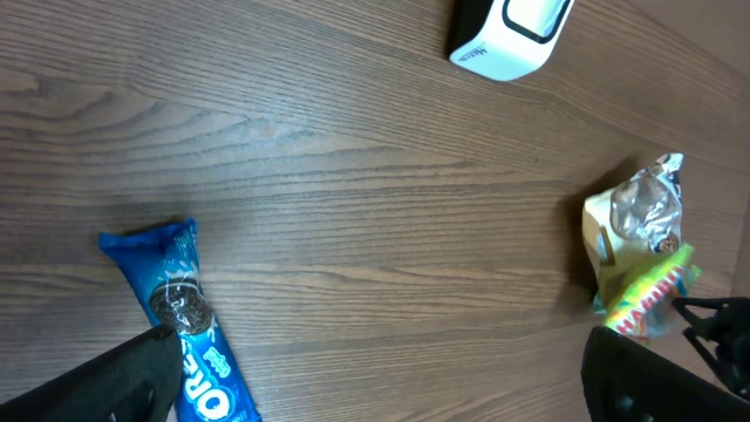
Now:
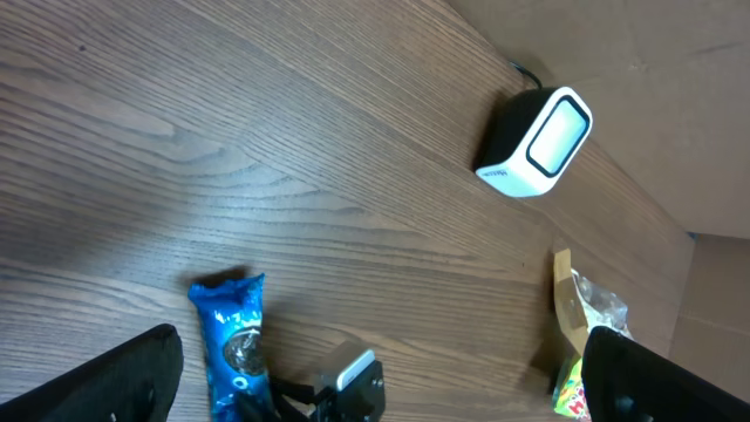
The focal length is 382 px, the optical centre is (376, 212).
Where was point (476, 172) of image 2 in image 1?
[450, 59]
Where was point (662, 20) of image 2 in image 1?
out of view
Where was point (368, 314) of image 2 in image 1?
[349, 249]
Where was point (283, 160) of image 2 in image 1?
[191, 91]
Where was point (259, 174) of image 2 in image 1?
[166, 114]
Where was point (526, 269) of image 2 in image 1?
[541, 164]
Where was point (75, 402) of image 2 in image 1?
on the gripper
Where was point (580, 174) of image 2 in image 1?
[596, 36]
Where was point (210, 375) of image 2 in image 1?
hidden
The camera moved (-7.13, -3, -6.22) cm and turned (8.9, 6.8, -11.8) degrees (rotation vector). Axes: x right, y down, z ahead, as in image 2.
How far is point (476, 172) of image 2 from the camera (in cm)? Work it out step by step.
Same point in image 1: (450, 59)
Lens distortion: small
With the camera's turn undone = (450, 59) rotated by (-8.9, -6.8, 11.8) degrees = (424, 139)
Shift in x = 424 − 476 = -52 px
Pixels from centre = 424 − 376 = 48 px
Depth = (focal length × move right − pixels from centre × move ahead) ÷ shift = (382 × (-7.13) − 48 × (-6.22)) ÷ (-52) = (-2723.66 − (-298.56)) ÷ (-52) = -2425.1 ÷ (-52) = 46.6 cm
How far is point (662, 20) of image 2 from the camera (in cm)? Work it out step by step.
Same point in image 1: out of view, so can't triangulate
Depth ≈ 36.5 cm
